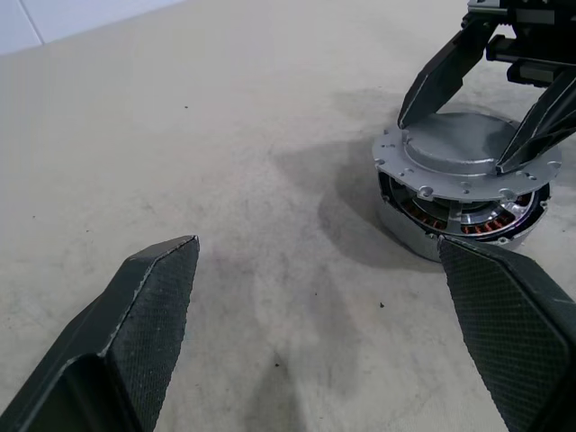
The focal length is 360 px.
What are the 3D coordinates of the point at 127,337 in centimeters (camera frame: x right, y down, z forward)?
(-2.8, 2.0, 6.1)

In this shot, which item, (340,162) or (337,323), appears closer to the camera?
(337,323)

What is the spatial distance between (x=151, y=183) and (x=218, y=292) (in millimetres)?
122

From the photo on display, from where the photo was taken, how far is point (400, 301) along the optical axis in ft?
0.616

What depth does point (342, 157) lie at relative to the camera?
27.4 centimetres

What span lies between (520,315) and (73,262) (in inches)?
9.33

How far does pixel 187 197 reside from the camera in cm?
26.0

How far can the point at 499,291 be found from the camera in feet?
0.241

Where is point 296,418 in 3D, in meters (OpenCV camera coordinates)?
(0.004, 0.083, 0.151)

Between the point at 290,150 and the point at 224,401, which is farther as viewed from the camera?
the point at 290,150

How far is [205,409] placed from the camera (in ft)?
0.516

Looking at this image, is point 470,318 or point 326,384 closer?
point 470,318

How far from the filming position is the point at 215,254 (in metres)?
0.219

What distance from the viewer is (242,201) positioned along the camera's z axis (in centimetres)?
25.1

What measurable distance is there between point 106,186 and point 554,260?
11.98 inches

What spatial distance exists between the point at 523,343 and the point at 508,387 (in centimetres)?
1.1

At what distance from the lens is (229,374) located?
167 millimetres

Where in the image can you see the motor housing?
(450, 220)
